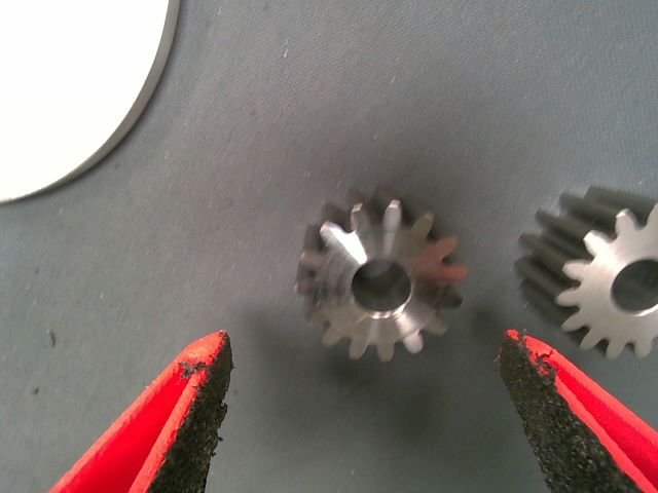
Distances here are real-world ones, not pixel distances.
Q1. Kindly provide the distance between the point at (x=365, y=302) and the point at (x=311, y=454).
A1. ~2.9 in

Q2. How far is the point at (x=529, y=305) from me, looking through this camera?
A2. ~4.9 in

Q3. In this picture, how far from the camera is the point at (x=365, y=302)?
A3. ~4.1 in

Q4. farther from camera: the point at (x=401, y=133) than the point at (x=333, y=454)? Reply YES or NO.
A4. NO

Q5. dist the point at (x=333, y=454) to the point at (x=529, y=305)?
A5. ~3.4 in

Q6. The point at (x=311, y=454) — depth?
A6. ~5.7 in

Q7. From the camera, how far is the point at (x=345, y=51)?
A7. ~4.1 in

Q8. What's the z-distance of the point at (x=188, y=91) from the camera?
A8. ~4.2 in

